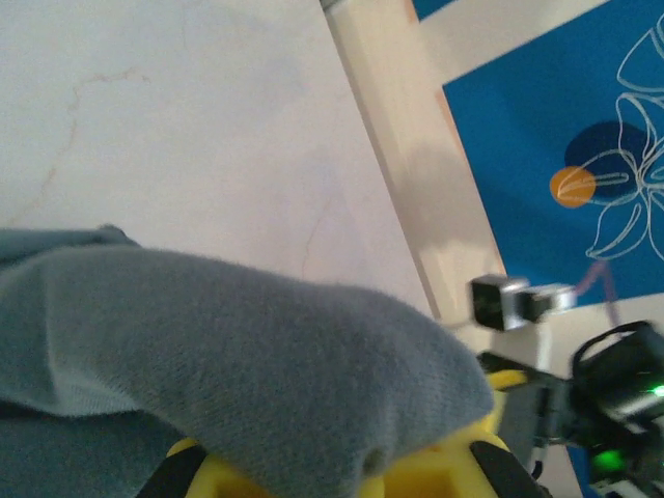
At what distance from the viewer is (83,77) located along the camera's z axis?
0.31 m

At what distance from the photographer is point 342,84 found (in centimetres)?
66.5

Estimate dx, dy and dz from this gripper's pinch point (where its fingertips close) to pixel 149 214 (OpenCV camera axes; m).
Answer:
(-0.146, -0.062, 0.228)

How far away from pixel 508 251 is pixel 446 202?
13.2 cm

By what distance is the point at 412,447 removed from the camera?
0.07m

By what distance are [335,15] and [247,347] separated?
2.599ft

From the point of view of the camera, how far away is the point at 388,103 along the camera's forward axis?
726mm

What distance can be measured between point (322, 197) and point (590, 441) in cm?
37.0

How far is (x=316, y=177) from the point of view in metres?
0.53

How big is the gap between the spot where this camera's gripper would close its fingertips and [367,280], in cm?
47.1

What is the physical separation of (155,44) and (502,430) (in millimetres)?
420

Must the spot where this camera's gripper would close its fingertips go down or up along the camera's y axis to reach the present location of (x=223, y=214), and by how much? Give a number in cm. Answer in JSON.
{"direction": "up", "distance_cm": 6.7}

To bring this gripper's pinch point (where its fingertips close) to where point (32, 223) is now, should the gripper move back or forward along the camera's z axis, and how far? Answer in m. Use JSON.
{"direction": "forward", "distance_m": 0.160}

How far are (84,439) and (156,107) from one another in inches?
10.86

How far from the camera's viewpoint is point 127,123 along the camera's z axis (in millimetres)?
326

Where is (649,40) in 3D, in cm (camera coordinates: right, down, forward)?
(42.0, -27.5, 53.6)

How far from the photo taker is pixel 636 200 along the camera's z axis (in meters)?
0.58

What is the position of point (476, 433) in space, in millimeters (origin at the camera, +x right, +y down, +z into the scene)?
(24, 30, 66)

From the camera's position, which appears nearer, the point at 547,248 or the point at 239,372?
the point at 239,372

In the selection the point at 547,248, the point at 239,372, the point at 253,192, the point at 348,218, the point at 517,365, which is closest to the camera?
the point at 239,372

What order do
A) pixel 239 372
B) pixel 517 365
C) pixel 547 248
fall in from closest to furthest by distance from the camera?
pixel 239 372 < pixel 517 365 < pixel 547 248

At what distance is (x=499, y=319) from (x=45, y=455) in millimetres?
297

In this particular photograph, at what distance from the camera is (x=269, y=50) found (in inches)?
20.41

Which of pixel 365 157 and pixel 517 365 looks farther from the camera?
pixel 365 157

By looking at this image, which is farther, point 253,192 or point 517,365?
point 253,192

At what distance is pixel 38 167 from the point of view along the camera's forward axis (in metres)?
0.27

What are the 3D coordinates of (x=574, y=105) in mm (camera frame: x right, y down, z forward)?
(354, -209, 591)
